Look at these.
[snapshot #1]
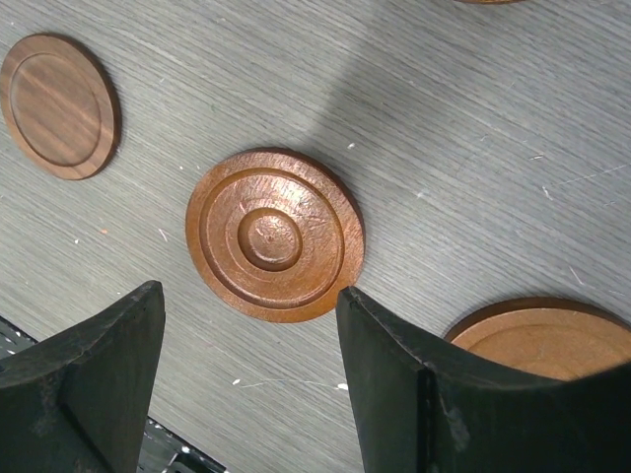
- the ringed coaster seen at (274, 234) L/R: right
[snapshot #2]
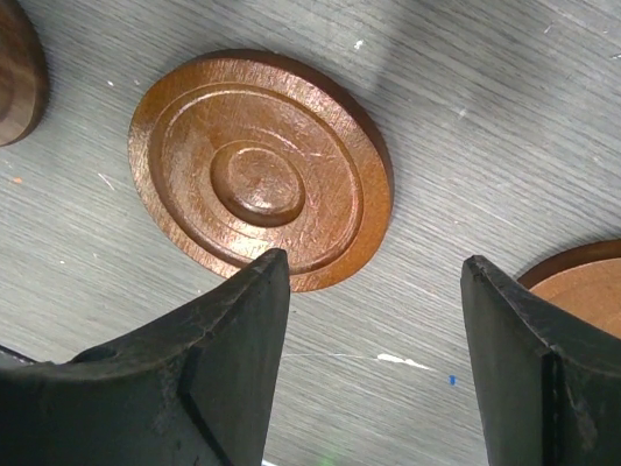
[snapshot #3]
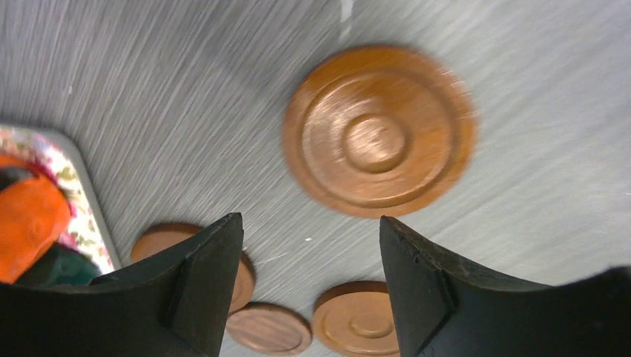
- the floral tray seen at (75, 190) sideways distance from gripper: 18 cm left
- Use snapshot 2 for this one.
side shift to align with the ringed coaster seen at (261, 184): 5 cm left
